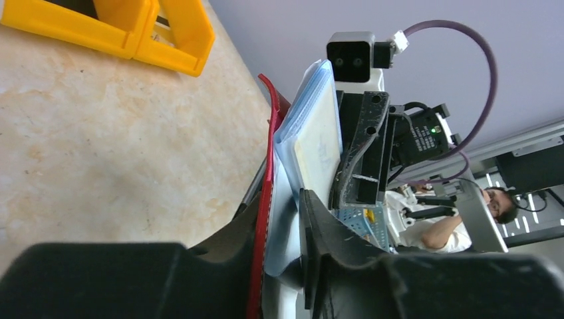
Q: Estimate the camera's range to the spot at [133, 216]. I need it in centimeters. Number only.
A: 29.8
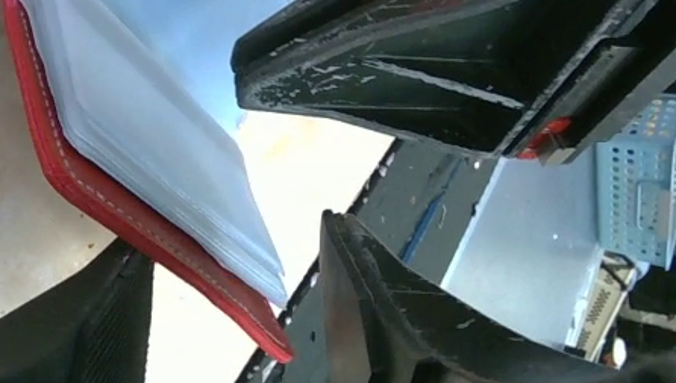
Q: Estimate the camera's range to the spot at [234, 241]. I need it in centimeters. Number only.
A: 16.5
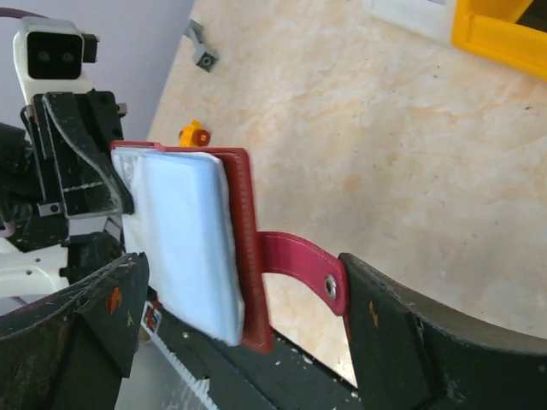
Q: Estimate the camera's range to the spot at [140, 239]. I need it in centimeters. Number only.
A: 24.3
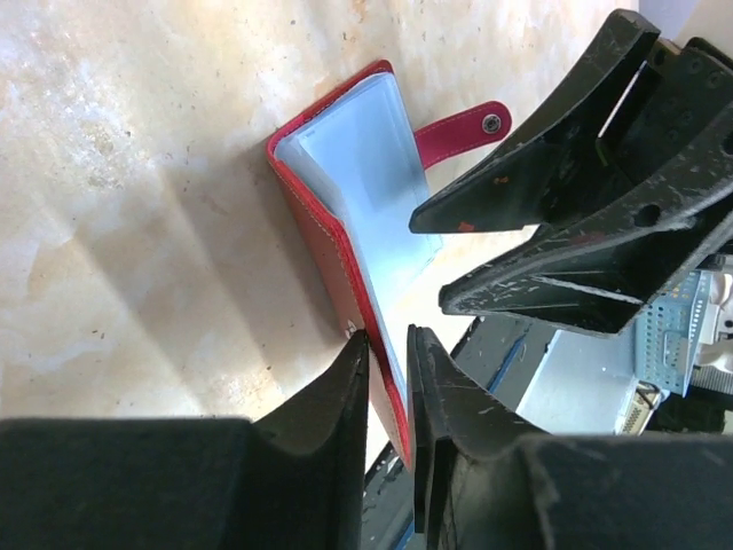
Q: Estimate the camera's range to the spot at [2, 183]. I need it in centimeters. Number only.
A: 12.3
